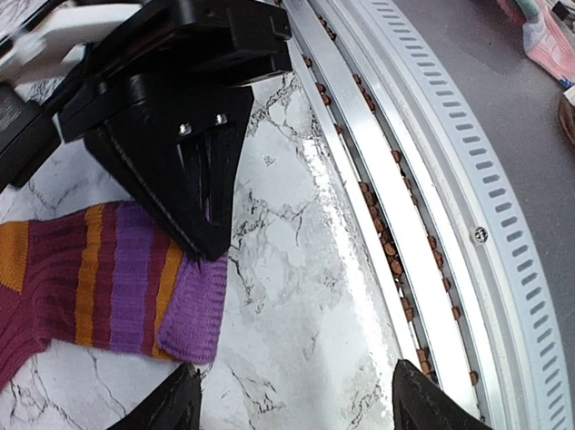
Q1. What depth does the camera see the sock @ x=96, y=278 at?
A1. around 14 centimetres

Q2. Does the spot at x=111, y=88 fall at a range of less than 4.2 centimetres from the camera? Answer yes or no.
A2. no

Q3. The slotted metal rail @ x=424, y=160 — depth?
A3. around 18 centimetres

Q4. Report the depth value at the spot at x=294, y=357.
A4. around 14 centimetres

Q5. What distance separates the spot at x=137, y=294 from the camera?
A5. around 14 centimetres

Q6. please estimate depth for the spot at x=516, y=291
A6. around 16 centimetres

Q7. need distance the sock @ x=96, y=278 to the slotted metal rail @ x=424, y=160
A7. around 21 centimetres

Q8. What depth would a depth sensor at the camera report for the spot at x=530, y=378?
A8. around 14 centimetres

